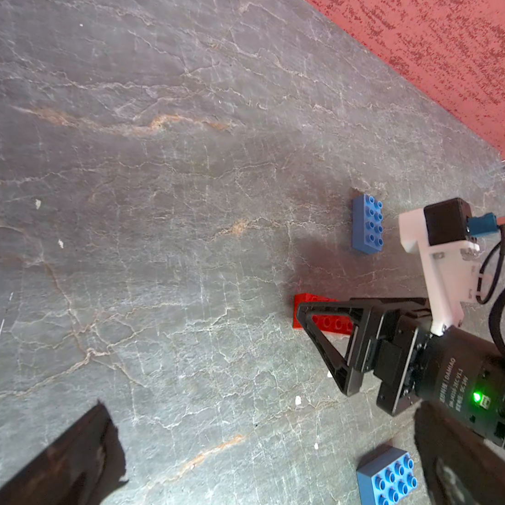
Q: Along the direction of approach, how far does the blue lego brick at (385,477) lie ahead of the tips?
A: Looks like 11.0 cm.
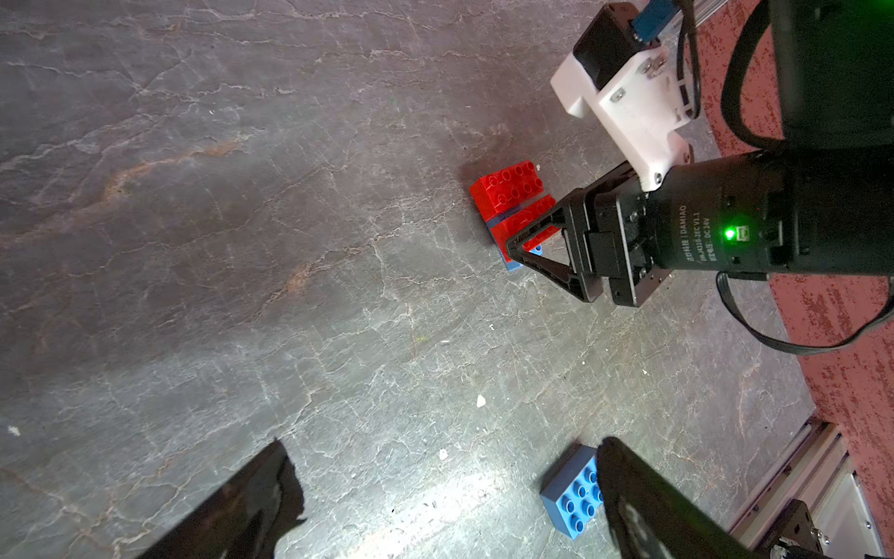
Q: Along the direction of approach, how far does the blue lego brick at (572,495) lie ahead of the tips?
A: Looks like 9.2 cm.
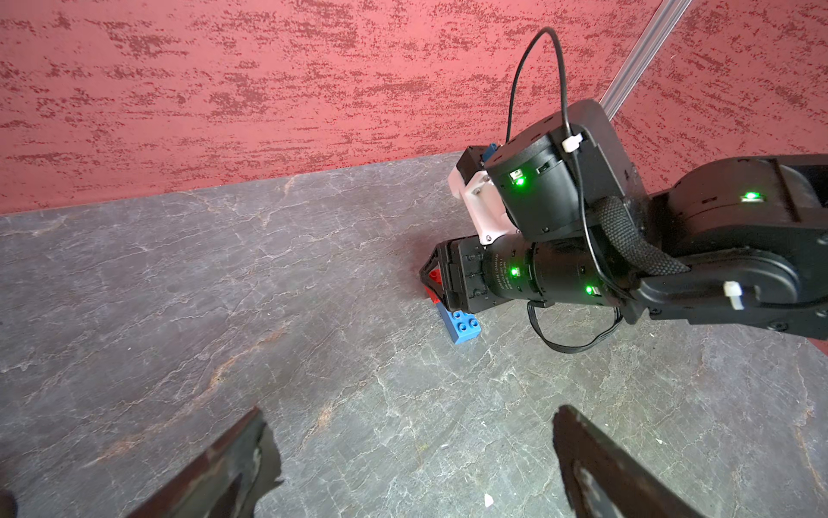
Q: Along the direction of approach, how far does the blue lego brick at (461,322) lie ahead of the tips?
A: Looks like 21.4 cm.
